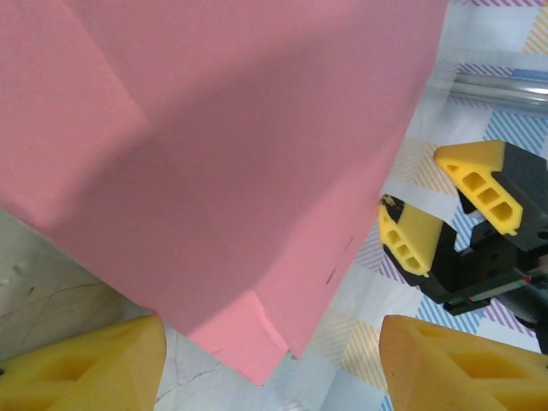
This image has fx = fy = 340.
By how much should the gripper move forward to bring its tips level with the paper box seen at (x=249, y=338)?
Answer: 5.0 centimetres
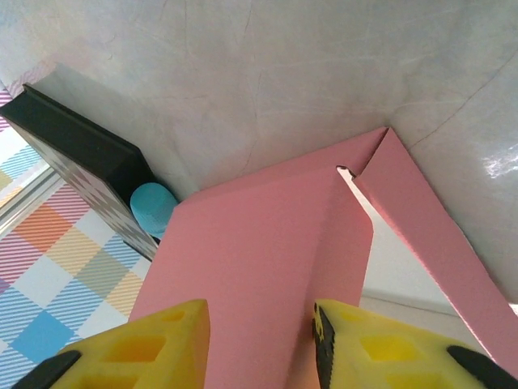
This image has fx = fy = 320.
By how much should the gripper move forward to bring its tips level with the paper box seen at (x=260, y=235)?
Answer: 5.4 centimetres
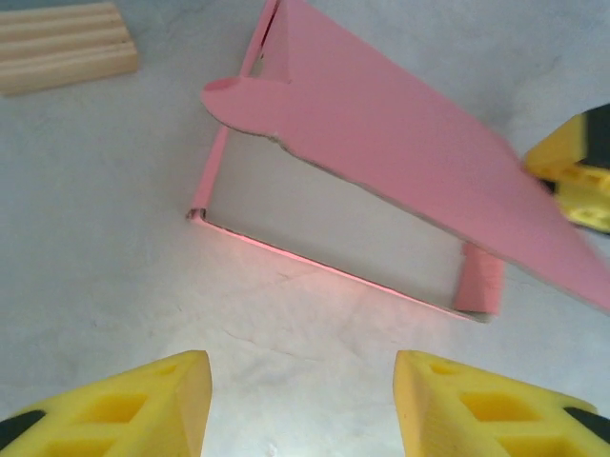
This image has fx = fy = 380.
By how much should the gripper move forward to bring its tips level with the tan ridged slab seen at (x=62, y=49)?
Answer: 11.5 centimetres
